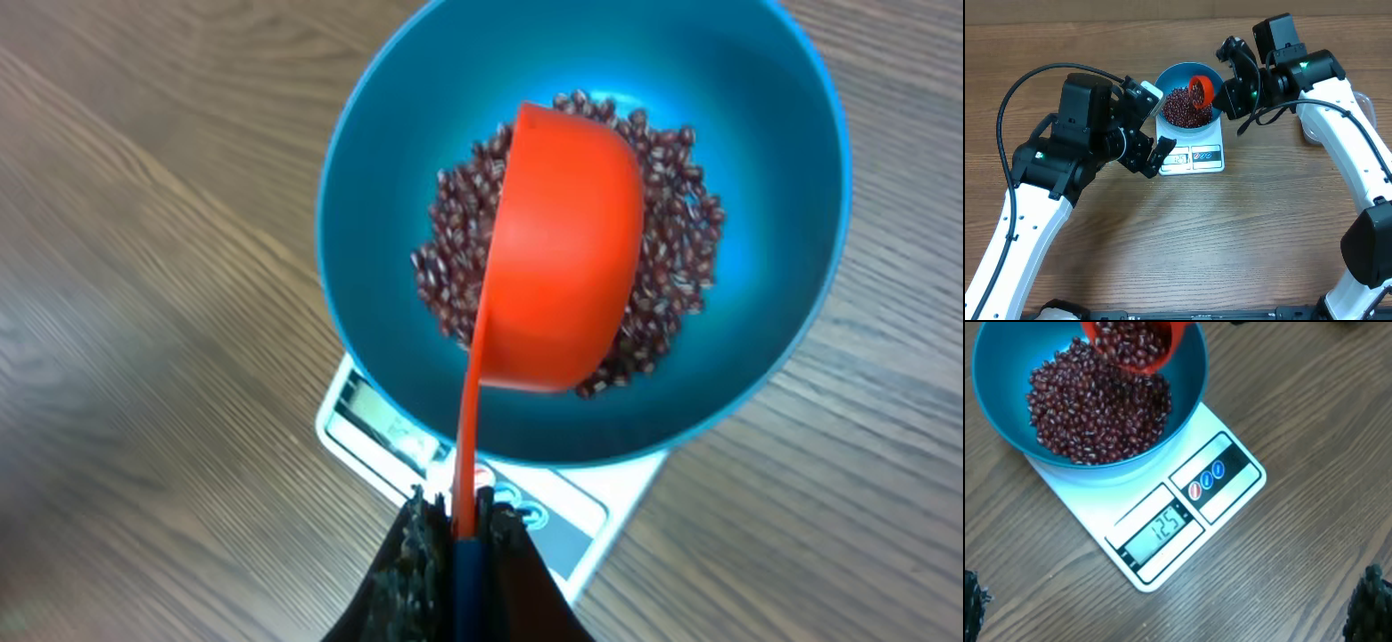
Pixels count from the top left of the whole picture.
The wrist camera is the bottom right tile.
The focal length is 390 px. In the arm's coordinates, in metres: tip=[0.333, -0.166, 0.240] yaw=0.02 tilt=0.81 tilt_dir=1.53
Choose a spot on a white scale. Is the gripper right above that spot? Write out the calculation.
White scale: pixel (1102, 505)
Spot straight below the gripper: (1150, 596)
Gap right in the image ≈ -0.042 m
Gap up in the image ≈ 0.070 m
Image right, in the arm's axes = (cos(yaw), sin(yaw)) = (cos(0.02), sin(0.02)) = (1.000, 0.020)
Image up, in the arm's axes = (-sin(yaw), cos(yaw)) = (-0.020, 1.000)
Move = gap right * image right + gap up * image up = -0.042 * (1.000, 0.020) + 0.070 * (-0.020, 1.000) = (-0.043, 0.069) m
Goal = tip + move = (0.333, -0.166) + (-0.043, 0.069) = (0.290, -0.097) m
Length of the move = sqrt((-0.043)^2 + 0.069^2) = 0.081 m
Lined up (within 0.02 m)? 0.081 >= 0.02, so no
